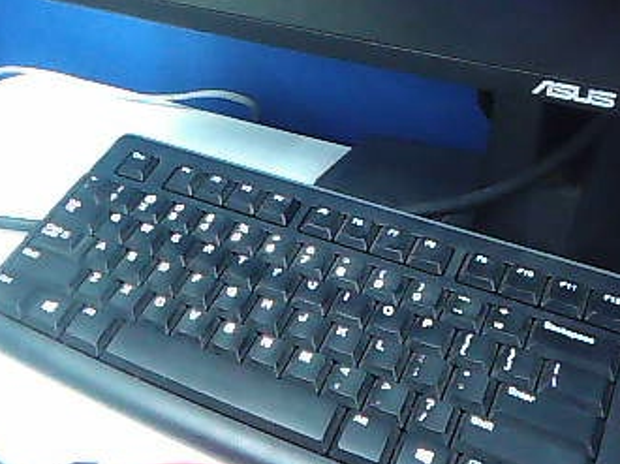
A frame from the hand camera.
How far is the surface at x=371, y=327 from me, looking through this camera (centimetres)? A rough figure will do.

39 centimetres.

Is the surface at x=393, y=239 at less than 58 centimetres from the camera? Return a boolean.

True

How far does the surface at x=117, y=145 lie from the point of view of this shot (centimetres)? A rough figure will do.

49 centimetres.

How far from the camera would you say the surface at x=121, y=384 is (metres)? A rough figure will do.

0.38 metres.

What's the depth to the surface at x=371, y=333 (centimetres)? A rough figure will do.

39 centimetres.

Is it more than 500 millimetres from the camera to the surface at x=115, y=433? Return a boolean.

False

